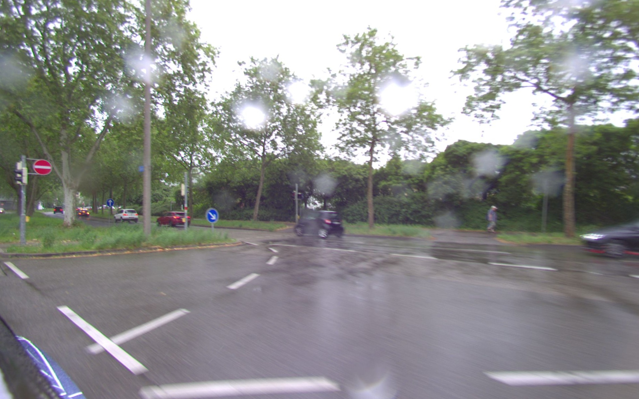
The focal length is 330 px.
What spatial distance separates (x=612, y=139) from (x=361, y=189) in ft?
55.4

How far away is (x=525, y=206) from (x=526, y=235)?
741 centimetres

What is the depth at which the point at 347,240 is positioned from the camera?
57.8 feet

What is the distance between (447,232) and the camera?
70.3ft

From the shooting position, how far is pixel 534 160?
763 inches

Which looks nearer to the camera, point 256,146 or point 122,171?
point 256,146

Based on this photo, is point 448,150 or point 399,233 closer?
point 399,233

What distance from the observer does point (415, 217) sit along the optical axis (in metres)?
25.7

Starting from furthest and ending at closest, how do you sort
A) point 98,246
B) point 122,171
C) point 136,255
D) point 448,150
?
1. point 122,171
2. point 448,150
3. point 136,255
4. point 98,246

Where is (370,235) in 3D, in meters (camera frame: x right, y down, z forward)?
(2.98, 2.08, 19.91)

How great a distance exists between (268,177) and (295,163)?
3321 mm

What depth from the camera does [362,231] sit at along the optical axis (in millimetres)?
20753

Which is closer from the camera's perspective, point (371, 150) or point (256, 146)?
point (371, 150)

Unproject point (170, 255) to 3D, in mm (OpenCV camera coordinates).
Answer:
(-5674, 2075, 12700)

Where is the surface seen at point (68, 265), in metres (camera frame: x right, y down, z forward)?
(-6.34, 1.63, 8.36)

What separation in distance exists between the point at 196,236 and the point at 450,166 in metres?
18.1

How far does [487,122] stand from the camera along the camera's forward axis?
17.6 meters

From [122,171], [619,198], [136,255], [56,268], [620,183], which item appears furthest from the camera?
[122,171]

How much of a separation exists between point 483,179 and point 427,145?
18.6 ft

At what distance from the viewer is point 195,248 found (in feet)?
43.1

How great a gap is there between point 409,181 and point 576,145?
12.0m

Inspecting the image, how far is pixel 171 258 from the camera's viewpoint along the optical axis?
12.7 metres

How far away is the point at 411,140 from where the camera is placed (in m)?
19.5
